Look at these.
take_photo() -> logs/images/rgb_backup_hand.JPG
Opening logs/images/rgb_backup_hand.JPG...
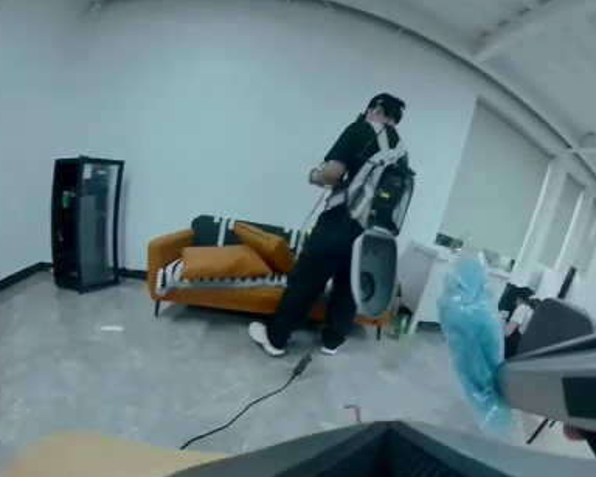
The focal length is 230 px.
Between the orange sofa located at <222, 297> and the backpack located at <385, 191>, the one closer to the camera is the backpack.
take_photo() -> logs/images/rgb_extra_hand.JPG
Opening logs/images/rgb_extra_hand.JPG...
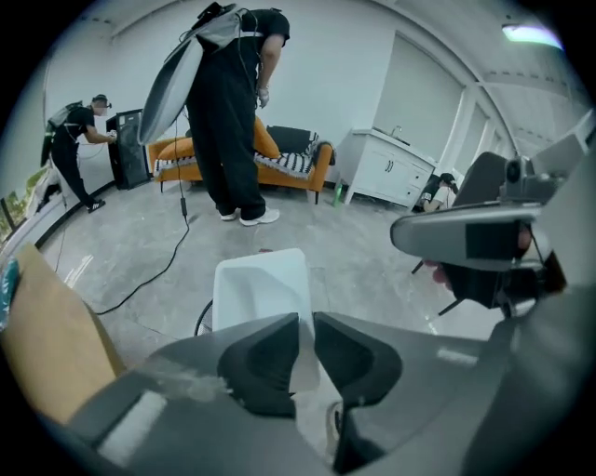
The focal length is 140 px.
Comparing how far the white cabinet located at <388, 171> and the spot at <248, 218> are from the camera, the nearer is the spot at <248, 218>.
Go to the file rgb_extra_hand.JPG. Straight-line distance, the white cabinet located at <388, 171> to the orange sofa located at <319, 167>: 0.76 m.
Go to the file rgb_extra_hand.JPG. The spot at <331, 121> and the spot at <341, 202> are 0.91 m apart.
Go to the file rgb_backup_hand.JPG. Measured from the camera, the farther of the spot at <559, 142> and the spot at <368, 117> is the spot at <559, 142>.
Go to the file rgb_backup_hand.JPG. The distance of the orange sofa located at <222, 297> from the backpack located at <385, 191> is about 1.14 m.
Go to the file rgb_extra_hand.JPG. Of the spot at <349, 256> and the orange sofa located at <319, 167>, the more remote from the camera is the orange sofa located at <319, 167>.
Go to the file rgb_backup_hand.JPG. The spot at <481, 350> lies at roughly 0.10 m from the camera.
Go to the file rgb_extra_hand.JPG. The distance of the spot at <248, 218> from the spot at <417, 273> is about 1.18 m.
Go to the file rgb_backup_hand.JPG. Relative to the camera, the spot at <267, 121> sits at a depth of 1.94 m.
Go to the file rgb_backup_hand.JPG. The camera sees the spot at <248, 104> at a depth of 1.93 m.
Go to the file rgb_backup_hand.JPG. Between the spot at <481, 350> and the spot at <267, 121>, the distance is 2.12 m.
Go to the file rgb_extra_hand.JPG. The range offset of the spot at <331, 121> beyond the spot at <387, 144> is 0.22 m.
